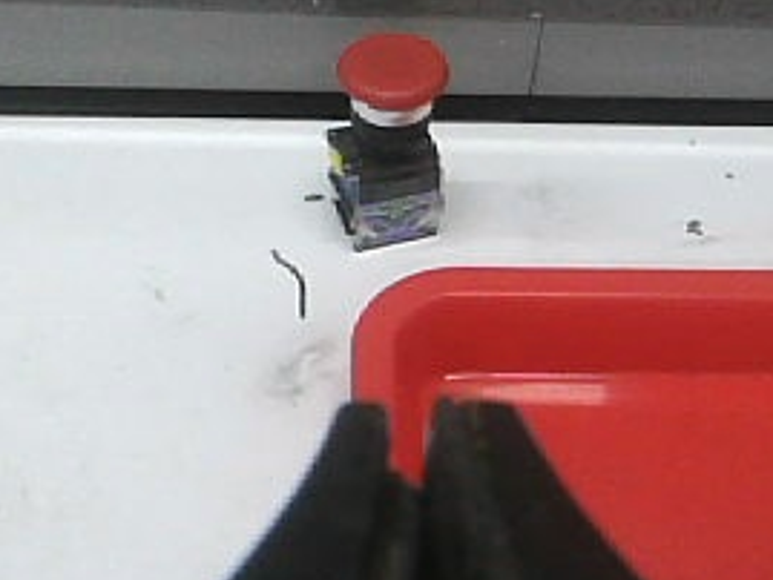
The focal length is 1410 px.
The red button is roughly 4 centimetres across.
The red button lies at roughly 48 centimetres from the camera.
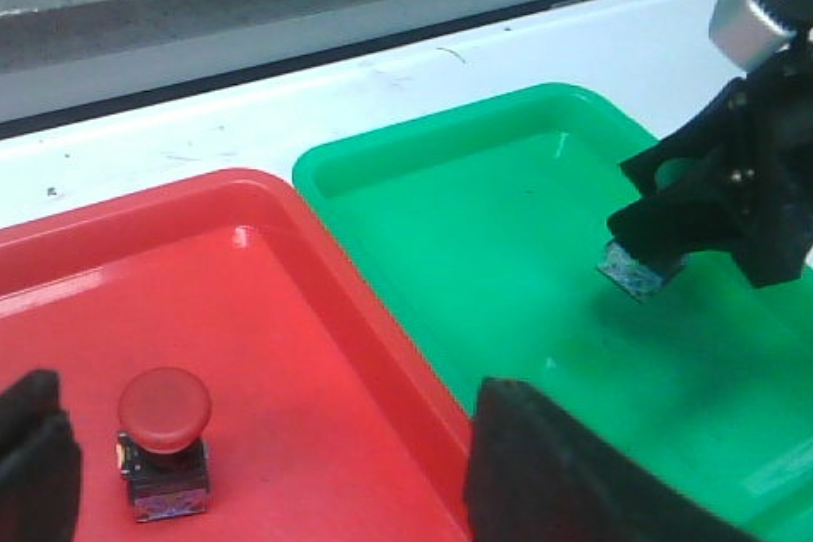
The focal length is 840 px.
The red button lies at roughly 34 centimetres from the camera.
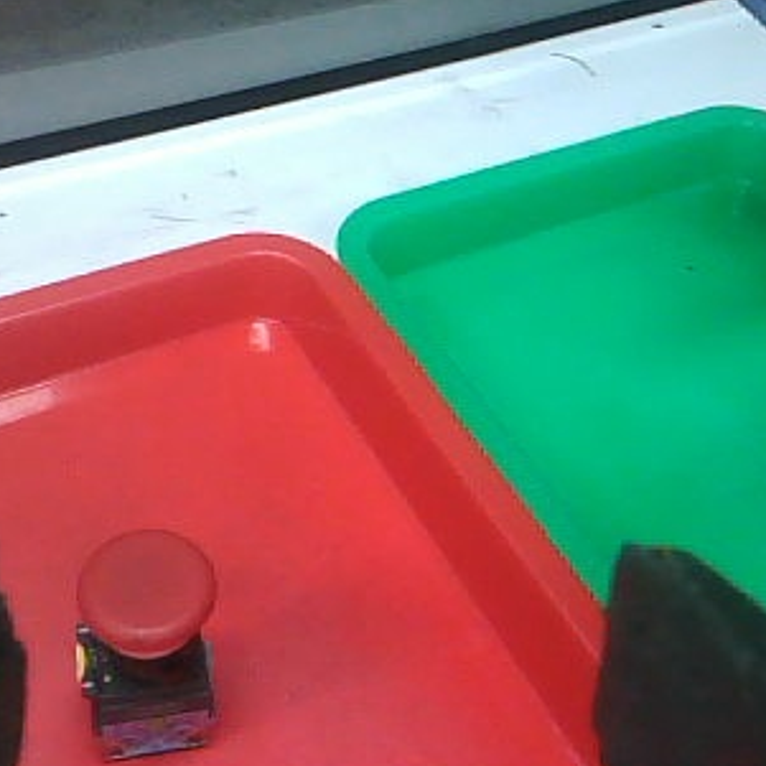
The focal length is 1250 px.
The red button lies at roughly 34 centimetres from the camera.
